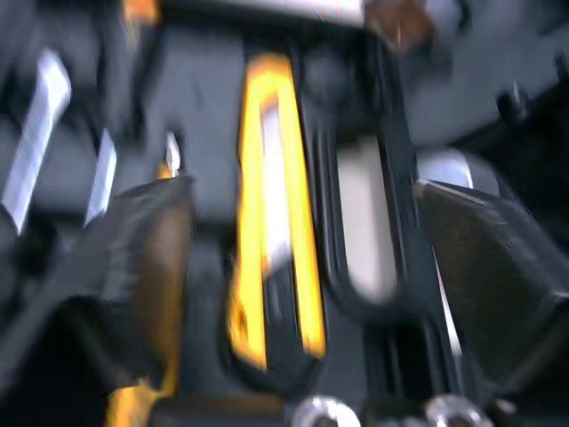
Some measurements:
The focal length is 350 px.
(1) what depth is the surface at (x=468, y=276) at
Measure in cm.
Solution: ~7.6 cm
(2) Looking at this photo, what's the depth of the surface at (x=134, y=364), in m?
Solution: ~0.063 m
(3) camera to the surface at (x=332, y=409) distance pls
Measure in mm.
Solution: ~66 mm
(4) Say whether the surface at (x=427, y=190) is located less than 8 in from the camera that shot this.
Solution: yes
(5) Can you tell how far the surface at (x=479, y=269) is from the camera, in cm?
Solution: ~7.1 cm
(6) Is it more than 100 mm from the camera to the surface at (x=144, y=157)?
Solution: yes
